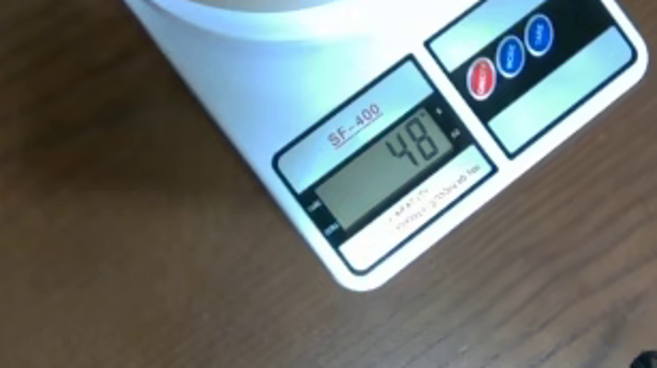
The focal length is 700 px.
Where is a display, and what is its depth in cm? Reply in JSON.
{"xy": [411, 146], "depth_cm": 25.9}
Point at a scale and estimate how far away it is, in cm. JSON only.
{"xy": [411, 88], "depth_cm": 26.0}
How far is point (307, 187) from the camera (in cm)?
25.4
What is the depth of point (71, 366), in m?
0.260
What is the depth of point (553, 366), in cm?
26.3
